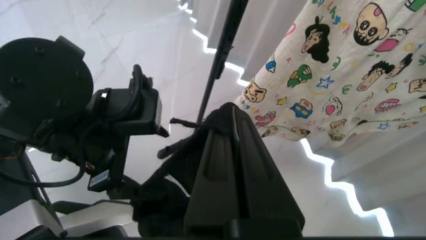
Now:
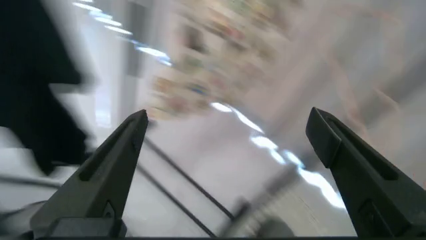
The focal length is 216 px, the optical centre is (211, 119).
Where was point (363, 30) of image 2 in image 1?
out of view
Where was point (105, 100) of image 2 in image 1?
[181, 96]
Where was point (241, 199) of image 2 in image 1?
out of view
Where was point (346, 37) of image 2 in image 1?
out of view
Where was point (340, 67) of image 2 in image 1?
out of view
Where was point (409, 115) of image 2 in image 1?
out of view
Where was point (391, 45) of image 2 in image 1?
out of view
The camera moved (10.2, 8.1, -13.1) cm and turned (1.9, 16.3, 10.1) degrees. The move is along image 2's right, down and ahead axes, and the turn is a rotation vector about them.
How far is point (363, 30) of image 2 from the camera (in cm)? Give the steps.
In image 1: out of view, so can't triangulate
Depth by eye ≈ 78.2 cm
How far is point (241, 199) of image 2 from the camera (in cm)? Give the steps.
In image 1: out of view, so can't triangulate
Depth by eye ≈ 115.9 cm
